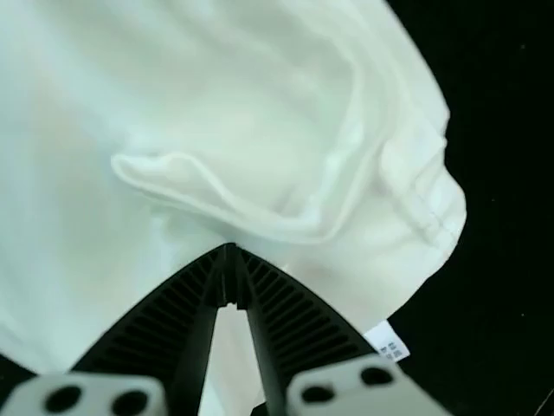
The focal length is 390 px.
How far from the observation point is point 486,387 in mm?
187

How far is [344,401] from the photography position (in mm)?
76

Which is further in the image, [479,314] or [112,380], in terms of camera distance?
[479,314]

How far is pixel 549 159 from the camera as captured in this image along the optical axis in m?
0.131

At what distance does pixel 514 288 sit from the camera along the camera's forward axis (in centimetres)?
15.9

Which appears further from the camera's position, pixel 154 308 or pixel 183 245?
pixel 183 245

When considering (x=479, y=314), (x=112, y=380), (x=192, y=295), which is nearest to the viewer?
(x=112, y=380)

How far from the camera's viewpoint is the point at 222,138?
13.7 cm

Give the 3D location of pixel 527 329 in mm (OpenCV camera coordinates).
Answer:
(112, 55, 169)

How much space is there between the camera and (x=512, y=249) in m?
0.150

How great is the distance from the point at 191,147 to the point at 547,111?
11.5cm

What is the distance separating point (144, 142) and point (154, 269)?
5.0cm

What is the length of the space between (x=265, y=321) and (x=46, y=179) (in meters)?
0.094

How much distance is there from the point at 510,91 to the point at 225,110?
0.298 feet

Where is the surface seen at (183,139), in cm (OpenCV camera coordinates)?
(-2.9, -2.1, 13.6)

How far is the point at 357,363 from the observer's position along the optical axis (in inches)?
3.34

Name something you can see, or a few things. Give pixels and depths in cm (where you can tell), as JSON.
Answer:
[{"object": "white shirt", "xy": [173, 104], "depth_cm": 13.4}, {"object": "small label", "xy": [387, 340]}]

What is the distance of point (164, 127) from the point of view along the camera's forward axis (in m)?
0.136
